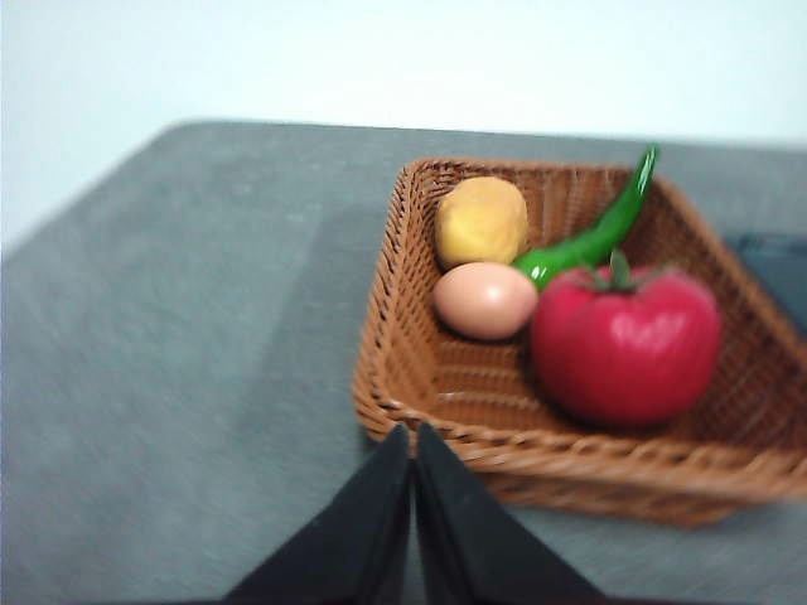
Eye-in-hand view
Question: Which one's nearer to the gripper jaws — the lumpy yellow fruit at (x=481, y=221) or the tomato at (x=624, y=343)?
A. the tomato
B. the lumpy yellow fruit
Answer: A. the tomato

Question: In which direction and by how much should the end effector translate sideways to align with the green chilli pepper at (x=593, y=233)?
A. right 119 millimeters
B. left 119 millimeters
Answer: A. right 119 millimeters

Question: gap between jaw tips and the pale brown egg at (x=486, y=299)?
A. 191 millimeters
B. 105 millimeters
Answer: A. 191 millimeters

